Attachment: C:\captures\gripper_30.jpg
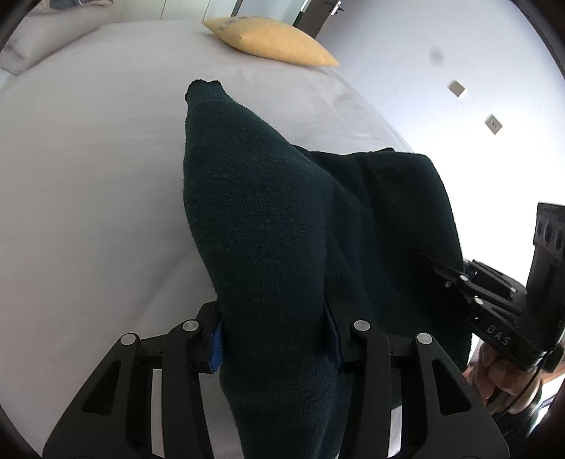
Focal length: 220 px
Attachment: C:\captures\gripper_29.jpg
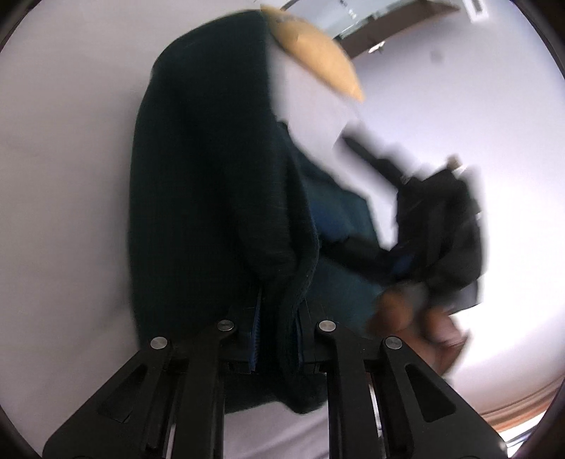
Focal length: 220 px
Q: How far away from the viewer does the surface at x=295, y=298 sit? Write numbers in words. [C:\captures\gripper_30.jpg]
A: eighty-six millimetres
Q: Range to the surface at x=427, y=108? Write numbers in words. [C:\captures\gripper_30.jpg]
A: one thousand two hundred fifty-four millimetres
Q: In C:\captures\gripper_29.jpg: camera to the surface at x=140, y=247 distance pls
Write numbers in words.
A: one hundred eight millimetres
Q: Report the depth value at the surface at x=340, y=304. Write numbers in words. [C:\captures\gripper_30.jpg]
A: eighty-nine millimetres
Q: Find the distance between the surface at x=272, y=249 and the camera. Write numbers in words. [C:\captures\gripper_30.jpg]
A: eighty-seven millimetres
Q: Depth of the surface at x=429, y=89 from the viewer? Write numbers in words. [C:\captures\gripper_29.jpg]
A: one thousand two hundred eighty-eight millimetres
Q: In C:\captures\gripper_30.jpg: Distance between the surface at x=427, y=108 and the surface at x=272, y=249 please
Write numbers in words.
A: one thousand nine hundred ninety-seven millimetres
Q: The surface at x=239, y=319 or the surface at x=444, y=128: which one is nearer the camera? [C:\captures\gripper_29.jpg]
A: the surface at x=239, y=319
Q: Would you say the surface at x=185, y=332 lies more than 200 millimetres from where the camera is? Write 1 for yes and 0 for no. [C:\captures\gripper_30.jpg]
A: 0
